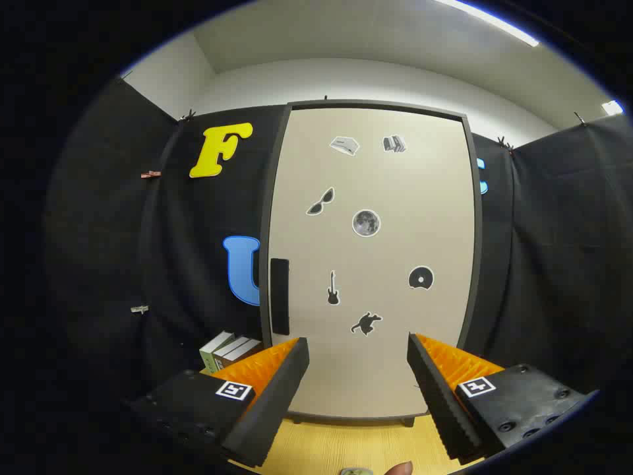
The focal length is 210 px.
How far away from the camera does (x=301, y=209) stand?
318 mm

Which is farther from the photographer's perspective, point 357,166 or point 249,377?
point 357,166

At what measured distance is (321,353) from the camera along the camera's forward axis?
11.84 inches

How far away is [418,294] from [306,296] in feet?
0.56

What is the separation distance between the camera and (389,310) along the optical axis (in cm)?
29.0

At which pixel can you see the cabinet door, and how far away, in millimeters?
(372, 264), 298 millimeters

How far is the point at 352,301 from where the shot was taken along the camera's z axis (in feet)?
0.98

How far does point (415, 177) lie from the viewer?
0.955ft

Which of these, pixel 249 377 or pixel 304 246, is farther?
pixel 304 246

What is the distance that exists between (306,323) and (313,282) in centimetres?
7.8

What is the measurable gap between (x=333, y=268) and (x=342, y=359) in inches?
7.00

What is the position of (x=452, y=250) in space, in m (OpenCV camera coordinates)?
(0.207, 0.023, 0.279)

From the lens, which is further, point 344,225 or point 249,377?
point 344,225

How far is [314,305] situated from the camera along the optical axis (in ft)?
1.01

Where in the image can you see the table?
(352,448)

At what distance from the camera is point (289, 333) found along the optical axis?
0.31m

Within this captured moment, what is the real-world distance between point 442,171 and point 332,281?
0.872 ft

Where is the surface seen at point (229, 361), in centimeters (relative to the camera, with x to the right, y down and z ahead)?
(-23.6, 33.8, 40.2)

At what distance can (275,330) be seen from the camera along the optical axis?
31.8cm
